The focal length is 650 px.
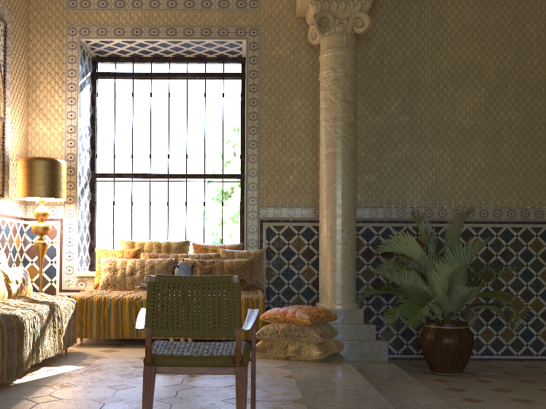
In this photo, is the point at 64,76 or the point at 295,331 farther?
the point at 64,76

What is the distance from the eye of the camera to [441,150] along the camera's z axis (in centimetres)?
1103

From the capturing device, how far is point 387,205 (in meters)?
10.9

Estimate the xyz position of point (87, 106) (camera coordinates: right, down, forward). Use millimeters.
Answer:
(-3292, -1731, 11385)

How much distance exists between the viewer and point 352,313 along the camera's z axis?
32.0 ft

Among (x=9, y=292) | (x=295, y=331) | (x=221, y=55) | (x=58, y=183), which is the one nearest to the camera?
(x=9, y=292)

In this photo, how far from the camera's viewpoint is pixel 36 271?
10.5 meters

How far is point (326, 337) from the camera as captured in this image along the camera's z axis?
8.75 m

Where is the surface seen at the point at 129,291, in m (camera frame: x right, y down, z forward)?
(-2.19, 1.33, 9.69)

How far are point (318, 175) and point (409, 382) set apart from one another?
13.6 ft

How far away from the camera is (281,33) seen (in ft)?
36.3

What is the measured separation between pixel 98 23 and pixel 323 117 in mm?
4150

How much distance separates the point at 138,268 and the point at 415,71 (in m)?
5.64

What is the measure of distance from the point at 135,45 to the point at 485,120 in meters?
6.08

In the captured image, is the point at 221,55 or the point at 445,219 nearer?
the point at 445,219

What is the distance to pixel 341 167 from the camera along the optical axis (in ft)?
32.8

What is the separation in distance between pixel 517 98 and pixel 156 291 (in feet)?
28.7

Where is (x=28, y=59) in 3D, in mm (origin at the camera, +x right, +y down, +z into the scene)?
(-4115, -2440, 10783)

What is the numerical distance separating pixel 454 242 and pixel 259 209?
3151 millimetres

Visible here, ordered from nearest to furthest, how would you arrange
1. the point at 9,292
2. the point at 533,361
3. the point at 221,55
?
the point at 9,292
the point at 533,361
the point at 221,55

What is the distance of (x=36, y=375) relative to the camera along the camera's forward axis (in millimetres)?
6874

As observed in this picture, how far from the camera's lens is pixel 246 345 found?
192 inches
